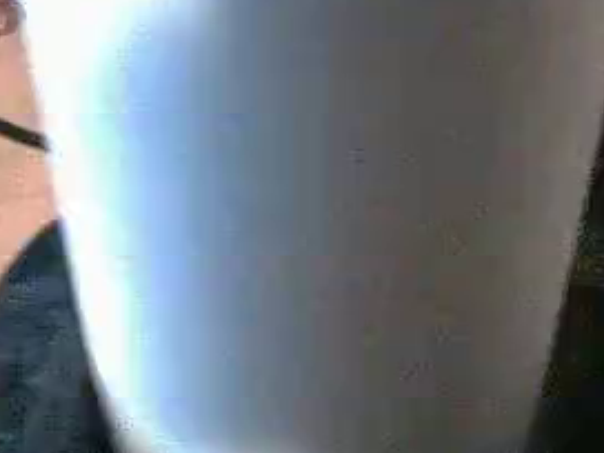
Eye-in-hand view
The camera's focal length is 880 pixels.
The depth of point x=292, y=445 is 0.065 m.
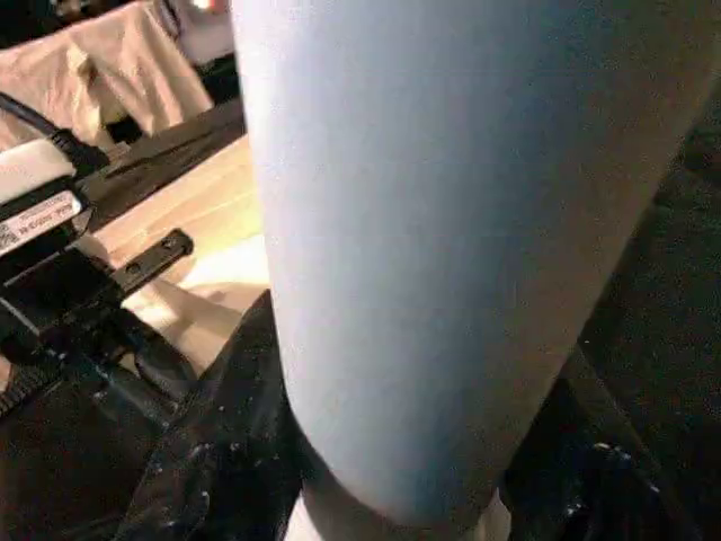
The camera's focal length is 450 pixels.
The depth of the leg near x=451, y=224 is 0.044 m.
